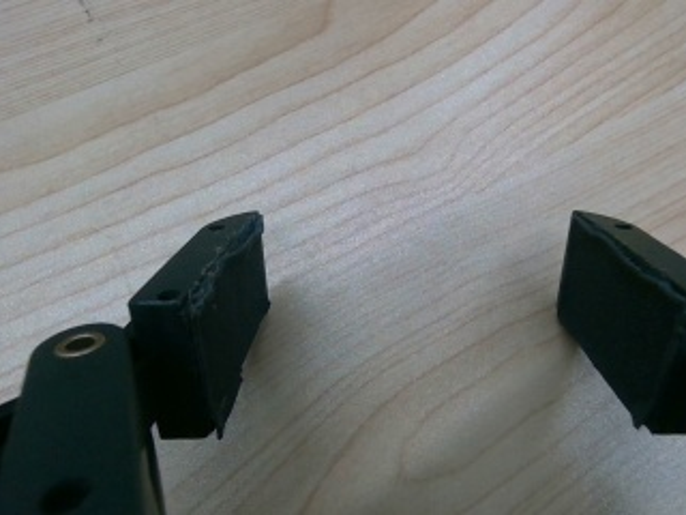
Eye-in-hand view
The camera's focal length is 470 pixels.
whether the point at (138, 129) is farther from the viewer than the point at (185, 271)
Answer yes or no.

yes

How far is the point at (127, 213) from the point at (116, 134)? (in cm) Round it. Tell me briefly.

3 cm

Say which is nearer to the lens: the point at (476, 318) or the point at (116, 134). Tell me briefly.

The point at (476, 318) is nearer.

